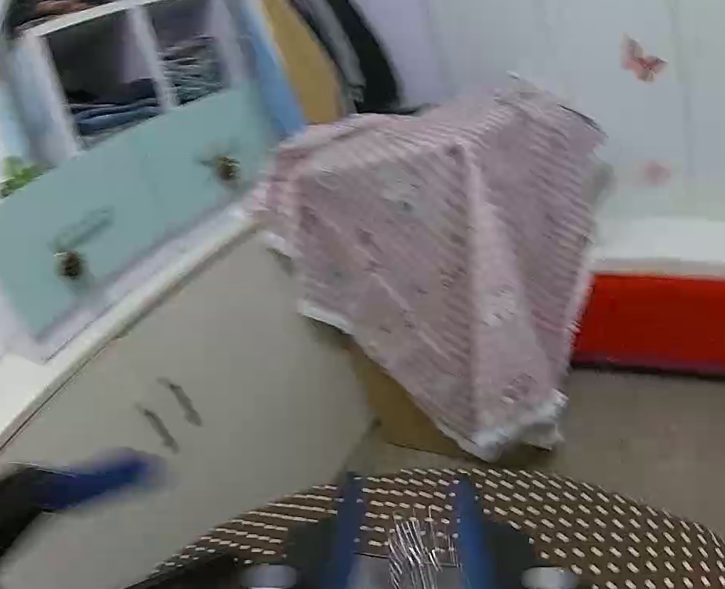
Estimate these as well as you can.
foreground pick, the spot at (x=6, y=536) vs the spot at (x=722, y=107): the spot at (x=6, y=536)
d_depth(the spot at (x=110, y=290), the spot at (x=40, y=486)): 67.8 cm
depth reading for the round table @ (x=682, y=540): 22.6 cm
